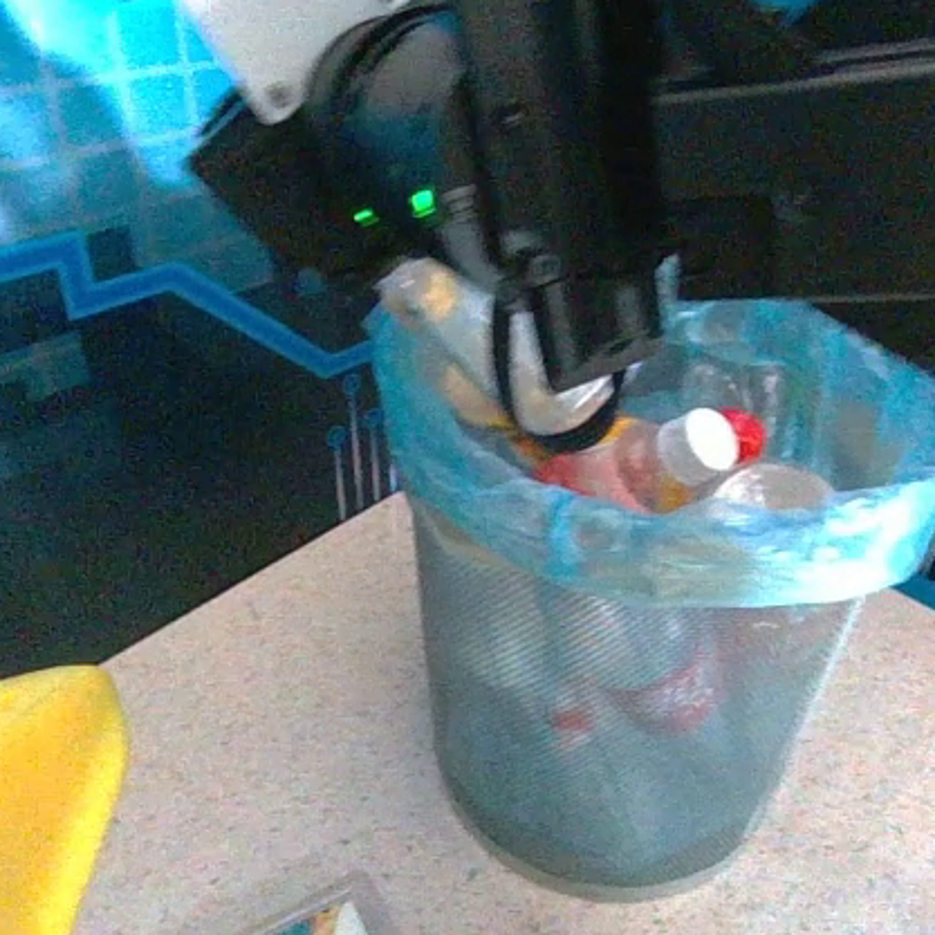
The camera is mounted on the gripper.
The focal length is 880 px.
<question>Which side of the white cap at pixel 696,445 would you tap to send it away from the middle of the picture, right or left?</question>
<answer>left</answer>
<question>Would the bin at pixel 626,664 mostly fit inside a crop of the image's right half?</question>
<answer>yes</answer>
